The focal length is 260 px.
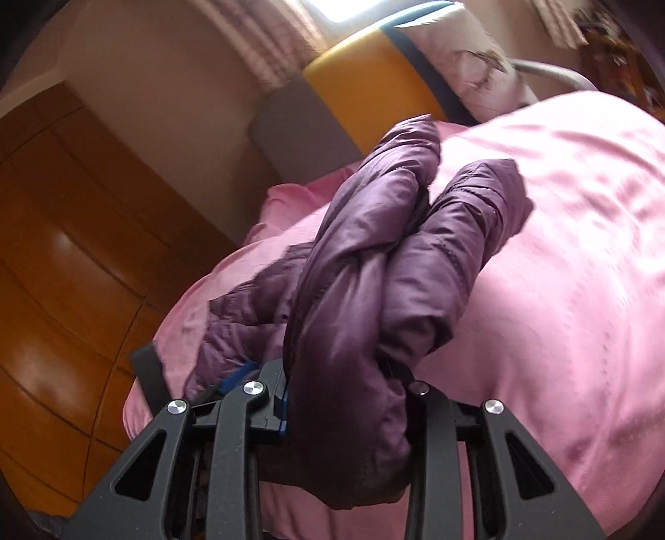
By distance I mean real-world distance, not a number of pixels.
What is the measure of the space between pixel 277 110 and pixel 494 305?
1.164 meters

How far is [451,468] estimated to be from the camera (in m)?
0.047

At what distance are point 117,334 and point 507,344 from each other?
58.31 inches

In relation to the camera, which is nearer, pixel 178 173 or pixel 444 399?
pixel 444 399

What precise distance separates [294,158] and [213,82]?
0.743 m

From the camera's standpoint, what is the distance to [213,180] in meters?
1.505

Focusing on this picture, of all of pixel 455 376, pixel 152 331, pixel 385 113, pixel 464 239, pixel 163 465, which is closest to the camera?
pixel 163 465

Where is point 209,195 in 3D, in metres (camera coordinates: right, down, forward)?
(-0.871, -0.585, 1.596)

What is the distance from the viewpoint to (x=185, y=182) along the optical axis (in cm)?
151.5

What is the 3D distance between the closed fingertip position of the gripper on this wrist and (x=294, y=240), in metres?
0.497

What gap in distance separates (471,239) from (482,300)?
0.508 feet

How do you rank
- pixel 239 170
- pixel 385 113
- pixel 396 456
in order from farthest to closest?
pixel 239 170
pixel 385 113
pixel 396 456

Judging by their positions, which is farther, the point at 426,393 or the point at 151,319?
the point at 151,319

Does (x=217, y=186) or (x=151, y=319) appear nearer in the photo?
(x=151, y=319)

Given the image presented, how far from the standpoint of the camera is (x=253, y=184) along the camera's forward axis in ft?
4.919

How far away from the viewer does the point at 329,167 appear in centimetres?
105.5

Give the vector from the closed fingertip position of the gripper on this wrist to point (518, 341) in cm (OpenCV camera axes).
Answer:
(16.0, 1.9, 4.3)

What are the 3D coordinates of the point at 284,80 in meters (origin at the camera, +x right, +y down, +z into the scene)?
(-0.234, -0.971, 0.957)

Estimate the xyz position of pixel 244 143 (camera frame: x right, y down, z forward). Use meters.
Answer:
(-0.524, -0.799, 1.302)

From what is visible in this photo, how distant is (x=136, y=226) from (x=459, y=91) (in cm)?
180.8

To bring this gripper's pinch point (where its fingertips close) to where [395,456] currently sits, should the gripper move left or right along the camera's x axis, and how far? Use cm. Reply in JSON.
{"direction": "right", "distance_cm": 1.9}

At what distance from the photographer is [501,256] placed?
0.785ft

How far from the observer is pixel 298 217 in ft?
3.432

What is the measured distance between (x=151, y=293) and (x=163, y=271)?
0.176 m

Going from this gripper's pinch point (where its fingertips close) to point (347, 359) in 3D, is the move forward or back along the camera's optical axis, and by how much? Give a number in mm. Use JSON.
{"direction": "back", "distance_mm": 56}

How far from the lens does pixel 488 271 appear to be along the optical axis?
0.786ft

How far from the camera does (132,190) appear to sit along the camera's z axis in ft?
4.034
